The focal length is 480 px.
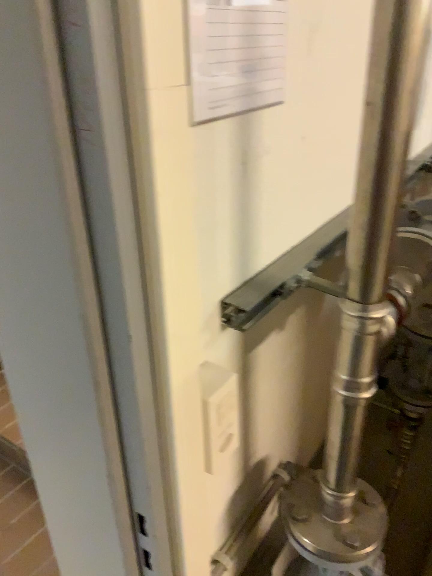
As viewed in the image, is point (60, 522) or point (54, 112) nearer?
point (54, 112)

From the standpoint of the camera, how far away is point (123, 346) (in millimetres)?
535

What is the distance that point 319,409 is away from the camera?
4.25ft

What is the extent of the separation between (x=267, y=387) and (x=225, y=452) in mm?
256

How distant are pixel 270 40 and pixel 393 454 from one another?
1.41 metres

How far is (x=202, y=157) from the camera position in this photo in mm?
577

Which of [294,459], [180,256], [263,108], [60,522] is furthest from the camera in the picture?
[294,459]

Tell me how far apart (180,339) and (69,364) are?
14cm

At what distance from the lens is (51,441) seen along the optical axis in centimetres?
69

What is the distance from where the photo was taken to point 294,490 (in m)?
0.82

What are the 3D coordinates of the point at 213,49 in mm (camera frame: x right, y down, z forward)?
(-1, -262, 542)

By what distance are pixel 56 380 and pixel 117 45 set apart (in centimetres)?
41

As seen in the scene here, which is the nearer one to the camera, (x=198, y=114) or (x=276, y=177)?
(x=198, y=114)

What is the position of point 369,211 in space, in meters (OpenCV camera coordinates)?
(0.24, -0.11, 0.76)

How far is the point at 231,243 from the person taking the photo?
2.31 ft

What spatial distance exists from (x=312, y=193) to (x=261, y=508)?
664mm

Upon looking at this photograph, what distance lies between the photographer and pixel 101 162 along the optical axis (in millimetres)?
440

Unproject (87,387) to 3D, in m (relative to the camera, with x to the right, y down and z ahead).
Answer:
(-0.15, 0.13, 0.57)

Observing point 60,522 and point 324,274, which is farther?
point 324,274

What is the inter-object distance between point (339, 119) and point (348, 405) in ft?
1.69

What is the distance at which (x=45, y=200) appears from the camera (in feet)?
1.57

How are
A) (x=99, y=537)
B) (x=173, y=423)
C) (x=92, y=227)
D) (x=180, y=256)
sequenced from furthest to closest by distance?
1. (x=99, y=537)
2. (x=173, y=423)
3. (x=180, y=256)
4. (x=92, y=227)

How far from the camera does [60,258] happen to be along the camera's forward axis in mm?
508
